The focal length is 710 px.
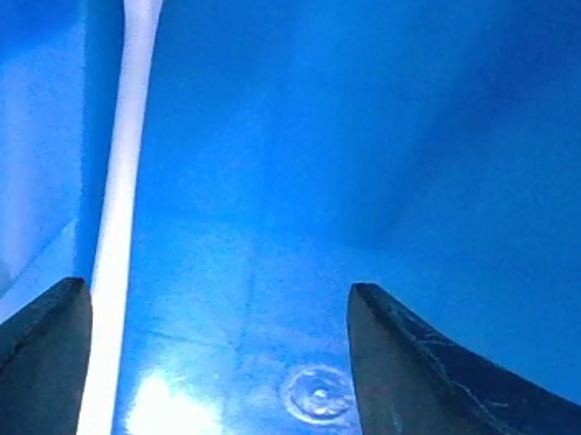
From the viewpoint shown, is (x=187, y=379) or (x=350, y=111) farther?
(x=187, y=379)

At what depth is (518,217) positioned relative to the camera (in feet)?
0.525

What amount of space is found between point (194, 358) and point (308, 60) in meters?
0.082

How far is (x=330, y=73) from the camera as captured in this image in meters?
0.150

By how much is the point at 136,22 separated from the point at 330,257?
0.224 feet

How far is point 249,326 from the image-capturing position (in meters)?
0.178

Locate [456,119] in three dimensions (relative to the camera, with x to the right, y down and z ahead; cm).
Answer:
(3.4, -2.0, 15.2)

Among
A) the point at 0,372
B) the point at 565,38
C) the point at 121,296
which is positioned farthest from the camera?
the point at 121,296

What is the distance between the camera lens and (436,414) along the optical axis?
88 mm

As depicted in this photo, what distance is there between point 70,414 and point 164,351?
0.193ft

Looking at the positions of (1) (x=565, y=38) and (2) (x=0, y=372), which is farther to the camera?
(1) (x=565, y=38)

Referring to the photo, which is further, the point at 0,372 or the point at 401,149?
the point at 401,149

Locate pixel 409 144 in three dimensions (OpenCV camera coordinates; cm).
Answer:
(2.5, -1.6, 15.5)

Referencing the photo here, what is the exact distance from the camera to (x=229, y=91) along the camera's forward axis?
0.504 ft

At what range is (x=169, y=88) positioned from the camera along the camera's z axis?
155mm

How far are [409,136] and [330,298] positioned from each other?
4.4 centimetres

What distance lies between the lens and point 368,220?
0.163 metres

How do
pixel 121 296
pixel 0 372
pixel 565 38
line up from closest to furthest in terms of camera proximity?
pixel 0 372
pixel 565 38
pixel 121 296

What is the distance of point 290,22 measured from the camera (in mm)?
146

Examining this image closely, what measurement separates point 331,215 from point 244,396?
0.187ft

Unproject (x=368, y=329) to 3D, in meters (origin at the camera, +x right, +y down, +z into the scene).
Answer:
(0.013, 0.020, 0.127)

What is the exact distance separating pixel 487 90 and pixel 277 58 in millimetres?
43

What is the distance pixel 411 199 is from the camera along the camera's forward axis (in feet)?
0.526
